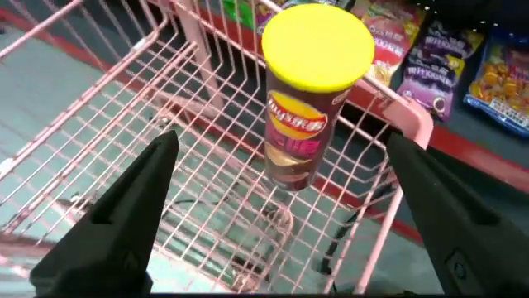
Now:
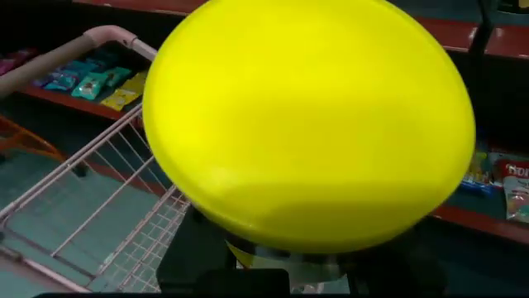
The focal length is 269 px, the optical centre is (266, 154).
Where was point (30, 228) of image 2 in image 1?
out of view
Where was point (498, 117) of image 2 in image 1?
out of view
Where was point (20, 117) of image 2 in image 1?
out of view
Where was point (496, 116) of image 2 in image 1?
out of view
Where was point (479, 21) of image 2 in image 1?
out of view
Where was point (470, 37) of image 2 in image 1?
out of view
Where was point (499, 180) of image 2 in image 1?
out of view
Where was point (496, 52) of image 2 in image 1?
out of view
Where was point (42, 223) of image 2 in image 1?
out of view
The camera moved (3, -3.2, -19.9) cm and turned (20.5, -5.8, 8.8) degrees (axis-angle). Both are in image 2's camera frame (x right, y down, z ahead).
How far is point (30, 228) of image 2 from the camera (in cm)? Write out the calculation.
Match in image 1: out of view, so can't triangulate
Depth ≈ 116.0 cm
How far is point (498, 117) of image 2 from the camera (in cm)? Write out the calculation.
Match in image 1: out of view, so can't triangulate
Depth ≈ 74.8 cm
